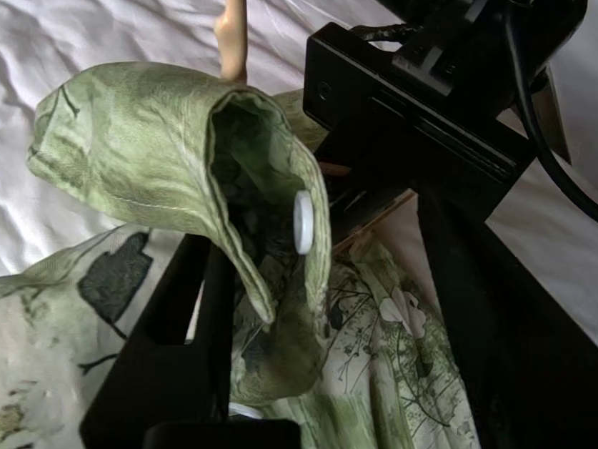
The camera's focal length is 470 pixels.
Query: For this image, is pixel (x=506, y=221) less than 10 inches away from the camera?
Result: no
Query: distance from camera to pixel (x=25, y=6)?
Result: It's roughly 18.0 inches from the lens.
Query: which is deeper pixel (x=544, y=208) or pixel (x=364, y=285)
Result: Pixel (x=544, y=208) lies farther out.
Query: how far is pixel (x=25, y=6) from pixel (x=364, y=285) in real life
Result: Around 17.1 inches, point to point.
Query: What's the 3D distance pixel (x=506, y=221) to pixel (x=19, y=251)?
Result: Just about 18.0 inches.
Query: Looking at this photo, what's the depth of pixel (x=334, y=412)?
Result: Depth: 14.2 inches.
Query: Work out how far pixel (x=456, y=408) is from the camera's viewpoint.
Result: Maybe 15.3 inches.
